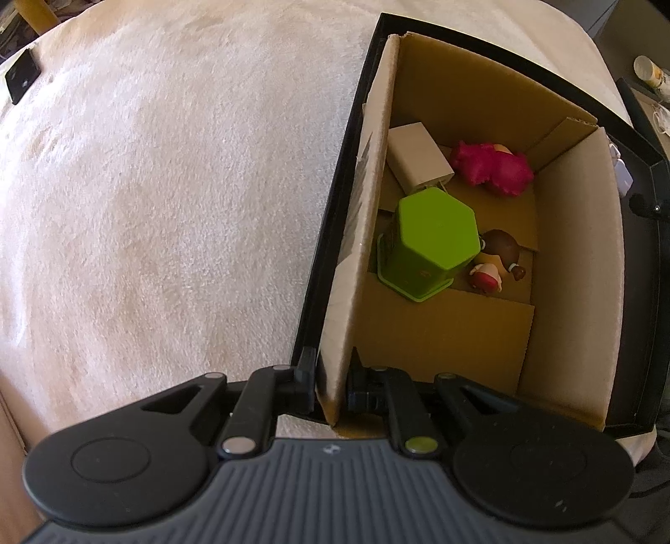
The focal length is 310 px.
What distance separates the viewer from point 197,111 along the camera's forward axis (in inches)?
8.85

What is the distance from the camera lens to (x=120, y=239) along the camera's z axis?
0.20m

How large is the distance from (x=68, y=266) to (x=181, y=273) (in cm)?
12.4

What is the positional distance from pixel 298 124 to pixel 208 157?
7.6cm

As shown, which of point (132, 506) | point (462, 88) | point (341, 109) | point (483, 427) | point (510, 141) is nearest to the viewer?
point (132, 506)

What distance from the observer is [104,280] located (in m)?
0.20

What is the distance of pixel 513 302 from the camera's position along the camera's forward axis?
7.75 inches

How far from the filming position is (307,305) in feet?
0.59

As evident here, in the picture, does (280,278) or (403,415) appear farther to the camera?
(280,278)

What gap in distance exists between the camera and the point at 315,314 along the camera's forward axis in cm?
19.0

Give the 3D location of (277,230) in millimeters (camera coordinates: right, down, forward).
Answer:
(-37, -35, 212)

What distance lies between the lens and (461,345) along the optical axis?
7.66 inches

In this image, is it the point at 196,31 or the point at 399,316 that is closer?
the point at 399,316

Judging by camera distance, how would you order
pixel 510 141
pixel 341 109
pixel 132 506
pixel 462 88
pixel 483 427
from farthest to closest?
pixel 341 109, pixel 510 141, pixel 462 88, pixel 483 427, pixel 132 506

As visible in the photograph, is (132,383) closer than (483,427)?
No

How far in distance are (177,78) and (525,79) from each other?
0.971 feet

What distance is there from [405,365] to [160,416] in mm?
160

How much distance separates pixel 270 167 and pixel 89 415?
259 mm

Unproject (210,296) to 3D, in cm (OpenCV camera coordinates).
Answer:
(-8.2, 1.0, 20.3)

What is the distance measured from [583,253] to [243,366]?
23.9 centimetres

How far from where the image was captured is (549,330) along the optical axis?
0.17 metres

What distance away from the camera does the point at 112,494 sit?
0.120 feet

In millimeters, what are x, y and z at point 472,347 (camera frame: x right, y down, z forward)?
(97, 46, 195)
